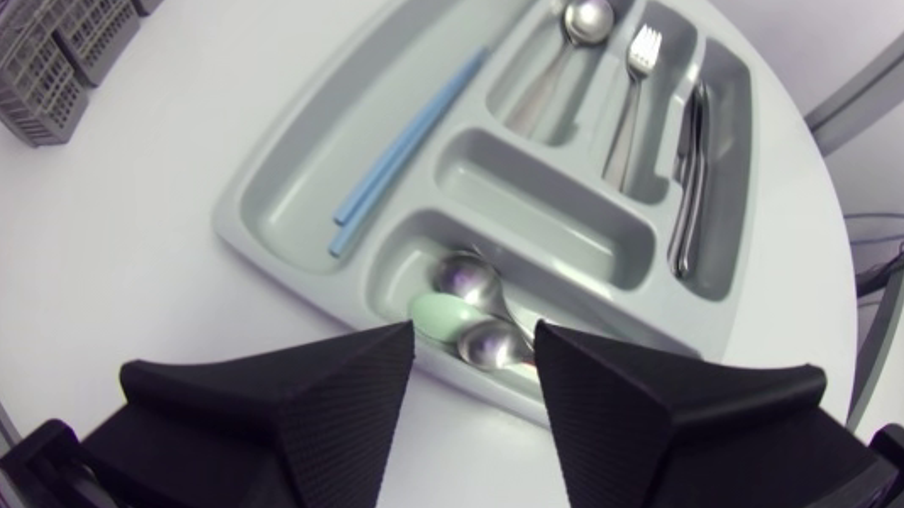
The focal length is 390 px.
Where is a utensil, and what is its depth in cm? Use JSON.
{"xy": [364, 197], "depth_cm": 21.3}
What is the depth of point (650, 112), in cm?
28.6
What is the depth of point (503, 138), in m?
0.20
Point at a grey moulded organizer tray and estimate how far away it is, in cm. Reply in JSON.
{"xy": [500, 192], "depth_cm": 22.2}
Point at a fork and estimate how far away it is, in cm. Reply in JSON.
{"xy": [642, 53], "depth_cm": 29.9}
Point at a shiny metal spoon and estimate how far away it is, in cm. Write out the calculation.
Location: (491, 347)
Endpoints: (459, 352), (522, 337)
Size in the image = sqrt((522 - 459)^2 + (352 - 337)^2) = 65 px
Real size ≈ 3.3 cm
Depth = focal length * real size / size in the image = 390 * 3.3 / 65 = 19.8 cm
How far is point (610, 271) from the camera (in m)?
0.21
